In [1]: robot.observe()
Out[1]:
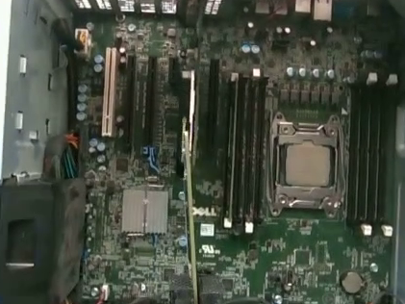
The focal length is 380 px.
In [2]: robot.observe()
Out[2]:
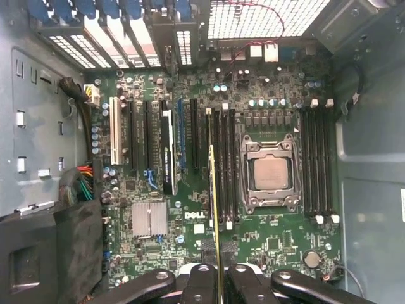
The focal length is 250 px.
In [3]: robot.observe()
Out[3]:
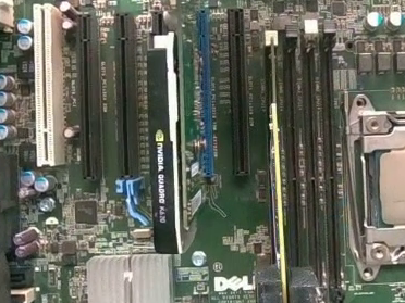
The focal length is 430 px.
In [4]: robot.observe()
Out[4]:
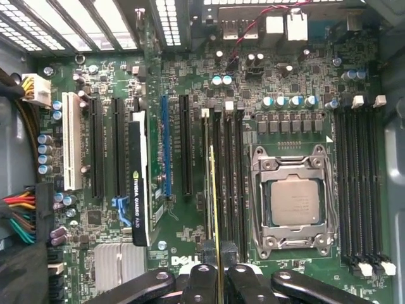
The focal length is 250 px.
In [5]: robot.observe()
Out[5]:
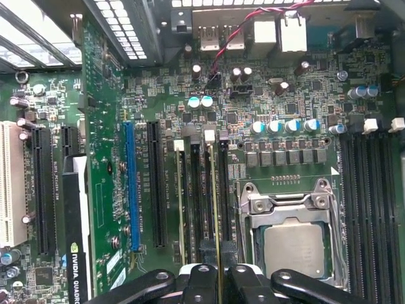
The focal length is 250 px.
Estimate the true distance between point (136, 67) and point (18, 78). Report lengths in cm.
8.8 centimetres.

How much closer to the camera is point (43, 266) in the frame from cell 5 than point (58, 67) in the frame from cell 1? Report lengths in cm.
15.0 centimetres.

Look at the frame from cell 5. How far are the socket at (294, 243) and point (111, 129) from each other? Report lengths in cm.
14.8 centimetres.

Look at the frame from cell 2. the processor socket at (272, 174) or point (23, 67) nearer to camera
Point (23, 67).

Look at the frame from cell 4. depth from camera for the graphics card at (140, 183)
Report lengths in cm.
16.2 centimetres.

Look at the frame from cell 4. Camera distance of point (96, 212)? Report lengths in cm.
22.9 centimetres.

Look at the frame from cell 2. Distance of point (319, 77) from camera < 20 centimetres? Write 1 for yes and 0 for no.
0

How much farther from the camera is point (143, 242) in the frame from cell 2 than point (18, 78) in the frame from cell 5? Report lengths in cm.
14.3 centimetres.

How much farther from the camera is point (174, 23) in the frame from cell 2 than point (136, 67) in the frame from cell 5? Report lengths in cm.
3.7 centimetres.

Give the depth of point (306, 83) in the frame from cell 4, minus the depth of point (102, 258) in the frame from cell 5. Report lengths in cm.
11.3 centimetres.

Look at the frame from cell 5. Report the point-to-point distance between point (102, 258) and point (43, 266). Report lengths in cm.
9.5 centimetres.

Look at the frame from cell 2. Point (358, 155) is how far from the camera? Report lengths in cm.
29.3 centimetres.

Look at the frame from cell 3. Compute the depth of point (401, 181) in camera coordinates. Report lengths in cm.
22.3 centimetres.

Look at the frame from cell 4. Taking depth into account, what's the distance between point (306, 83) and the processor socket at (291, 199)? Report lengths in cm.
10.9 centimetres.

